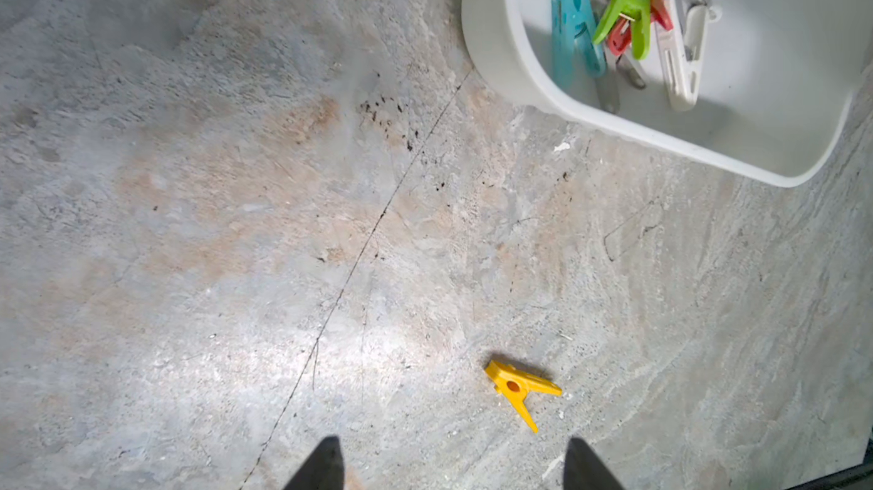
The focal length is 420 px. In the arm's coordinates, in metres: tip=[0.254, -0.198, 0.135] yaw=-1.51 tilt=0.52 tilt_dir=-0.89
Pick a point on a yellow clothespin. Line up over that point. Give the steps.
Yellow clothespin: at (514, 382)
Where the gripper would land: (345, 279)
Gap right in the image: about 0.096 m
Gap up in the image: about -0.073 m
Image right, in the arm's axes = (cos(yaw), sin(yaw)) = (cos(-1.51), sin(-1.51)) = (0.061, -0.998)
Image up, in the arm's axes = (-sin(yaw), cos(yaw)) = (0.998, 0.061)
Move = gap right * image right + gap up * image up = 0.096 * (0.061, -0.998) + (-0.073) * (0.998, 0.061) = (-0.067, -0.100) m
Target = tip + move = (0.254, -0.198) + (-0.067, -0.100) = (0.187, -0.298) m
Distance to move = sqrt((-0.067)^2 + (-0.100)^2) = 0.120 m
Lined up to begin with (within 0.02 m)? 0.120 >= 0.02, so no
